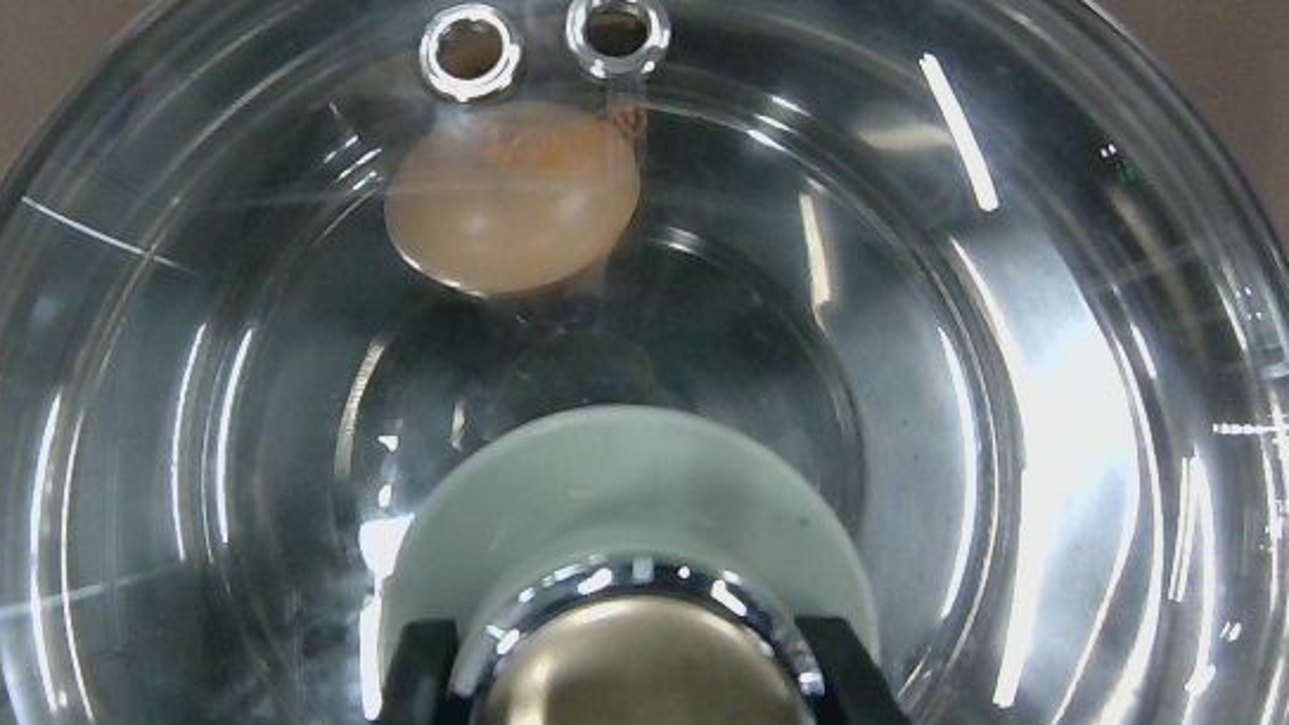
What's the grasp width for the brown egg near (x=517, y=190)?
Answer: 5.9 cm.
